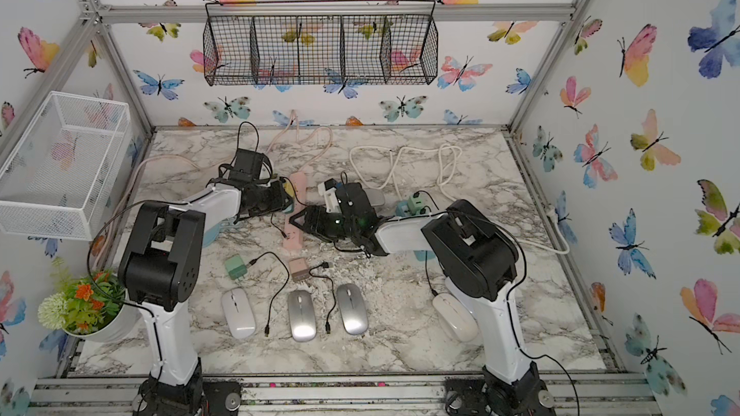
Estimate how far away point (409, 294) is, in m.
0.892
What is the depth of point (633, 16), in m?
0.936
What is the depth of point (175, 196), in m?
1.071
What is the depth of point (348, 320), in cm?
86.6
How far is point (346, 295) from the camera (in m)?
0.875
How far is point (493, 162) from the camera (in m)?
1.152
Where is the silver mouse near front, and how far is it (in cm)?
(301, 309), 84.9 cm
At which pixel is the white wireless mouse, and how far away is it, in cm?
(238, 312), 84.6 cm
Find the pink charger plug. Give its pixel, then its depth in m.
(299, 268), 0.912 m
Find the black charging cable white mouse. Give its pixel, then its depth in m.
(267, 328), 0.845 m
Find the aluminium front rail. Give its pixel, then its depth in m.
(588, 402), 0.762 m
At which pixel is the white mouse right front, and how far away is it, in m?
(455, 317), 0.844 m
